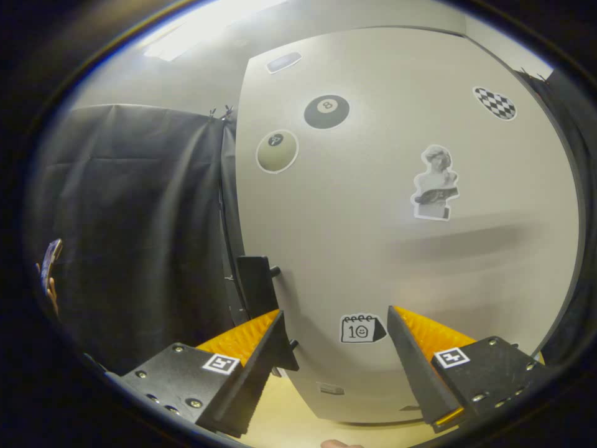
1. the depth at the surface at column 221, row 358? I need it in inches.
Its depth is about 2.8 in.
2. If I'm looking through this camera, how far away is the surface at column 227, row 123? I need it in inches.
Maybe 35.5 in.
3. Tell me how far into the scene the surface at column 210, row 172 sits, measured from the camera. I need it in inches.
33.6 in or so.
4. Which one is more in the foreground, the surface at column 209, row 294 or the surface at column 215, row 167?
The surface at column 209, row 294 is in front.
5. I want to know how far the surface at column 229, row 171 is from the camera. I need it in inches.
33.2 in from the camera.
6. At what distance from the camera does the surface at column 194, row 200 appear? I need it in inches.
Around 31.0 in.
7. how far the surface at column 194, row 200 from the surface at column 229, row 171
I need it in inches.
Best guess: 8.2 in.
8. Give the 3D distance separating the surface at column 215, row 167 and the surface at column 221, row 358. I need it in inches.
~37.6 in
